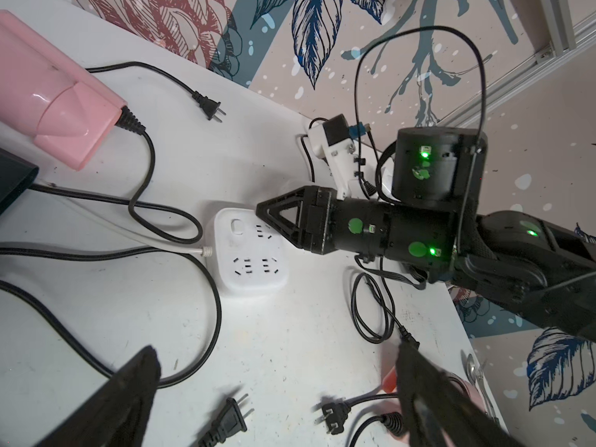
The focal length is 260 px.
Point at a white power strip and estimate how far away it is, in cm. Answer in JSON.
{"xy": [247, 264], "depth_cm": 29.5}
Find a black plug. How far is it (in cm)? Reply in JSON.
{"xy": [211, 107], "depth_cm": 39.0}
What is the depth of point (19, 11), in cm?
29.4
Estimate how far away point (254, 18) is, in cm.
43.6
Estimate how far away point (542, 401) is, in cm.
54.9
